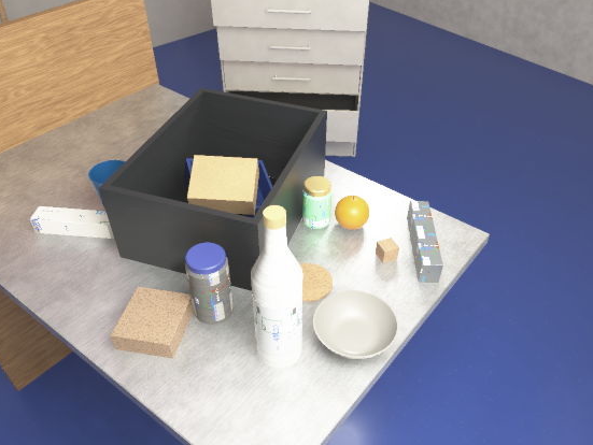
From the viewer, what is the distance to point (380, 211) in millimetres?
1189

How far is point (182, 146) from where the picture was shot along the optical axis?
1200mm

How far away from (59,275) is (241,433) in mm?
492

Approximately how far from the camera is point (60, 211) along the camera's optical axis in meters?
1.13

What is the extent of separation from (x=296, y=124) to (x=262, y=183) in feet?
0.53

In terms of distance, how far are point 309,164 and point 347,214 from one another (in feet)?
0.44

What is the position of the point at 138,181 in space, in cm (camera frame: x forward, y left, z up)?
(106.0, 30.5, 7.9)

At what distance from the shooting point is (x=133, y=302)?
93.8 cm

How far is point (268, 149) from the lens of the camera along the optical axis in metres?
1.28

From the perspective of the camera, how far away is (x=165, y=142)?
3.696 feet

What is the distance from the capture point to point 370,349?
900 millimetres

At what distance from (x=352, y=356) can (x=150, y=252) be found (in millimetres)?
442

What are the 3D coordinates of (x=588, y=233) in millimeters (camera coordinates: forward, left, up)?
(2273, -1256, -48)

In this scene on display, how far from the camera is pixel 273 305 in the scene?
77.8 centimetres

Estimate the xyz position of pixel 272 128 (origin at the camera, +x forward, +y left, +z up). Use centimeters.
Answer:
(124.1, 5.3, 21.3)

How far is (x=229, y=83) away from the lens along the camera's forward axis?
2479 mm

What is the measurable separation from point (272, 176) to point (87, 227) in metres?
0.42
